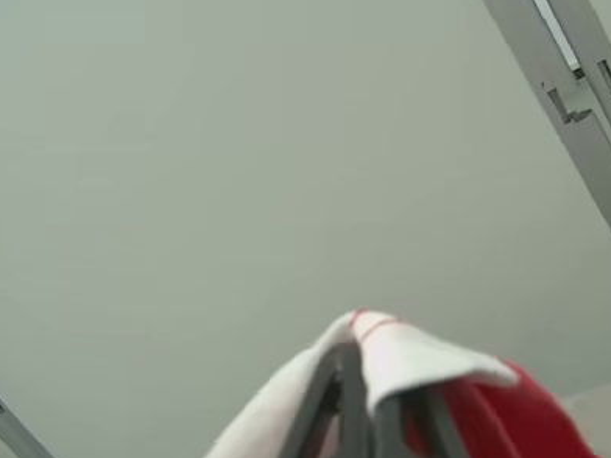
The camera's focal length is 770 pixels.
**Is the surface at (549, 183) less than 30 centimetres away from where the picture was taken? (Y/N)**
N

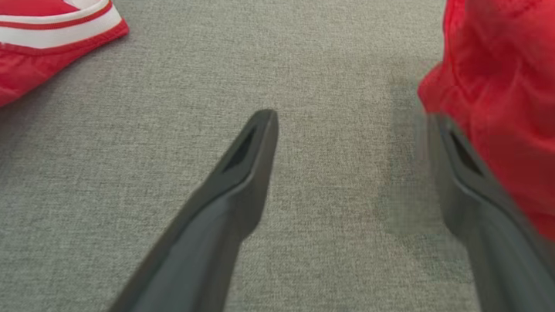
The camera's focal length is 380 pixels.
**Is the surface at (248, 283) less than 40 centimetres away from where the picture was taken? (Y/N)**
Y

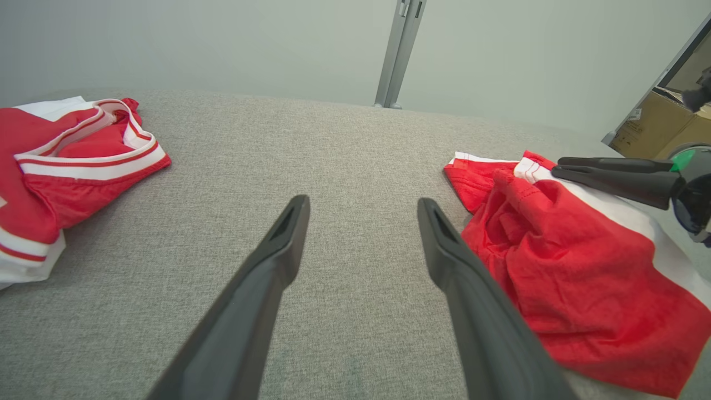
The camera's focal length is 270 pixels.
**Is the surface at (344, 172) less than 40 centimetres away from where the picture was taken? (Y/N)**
Y

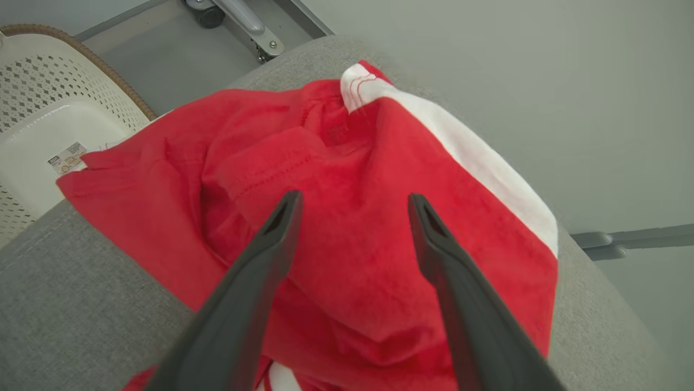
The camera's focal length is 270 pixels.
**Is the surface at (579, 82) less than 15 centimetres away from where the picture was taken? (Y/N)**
N

